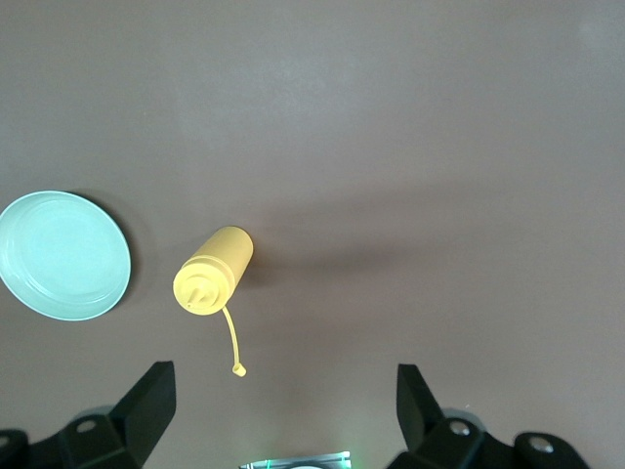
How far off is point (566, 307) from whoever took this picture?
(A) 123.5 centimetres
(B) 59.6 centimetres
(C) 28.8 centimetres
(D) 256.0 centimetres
B
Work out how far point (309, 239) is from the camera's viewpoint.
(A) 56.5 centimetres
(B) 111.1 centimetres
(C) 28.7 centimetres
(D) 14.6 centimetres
A
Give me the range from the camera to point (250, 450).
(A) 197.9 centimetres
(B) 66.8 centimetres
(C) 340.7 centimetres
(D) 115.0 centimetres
B
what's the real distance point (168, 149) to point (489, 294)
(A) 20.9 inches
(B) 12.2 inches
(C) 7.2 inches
A
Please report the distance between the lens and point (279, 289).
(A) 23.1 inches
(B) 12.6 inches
A
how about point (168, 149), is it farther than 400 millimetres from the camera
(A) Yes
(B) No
A
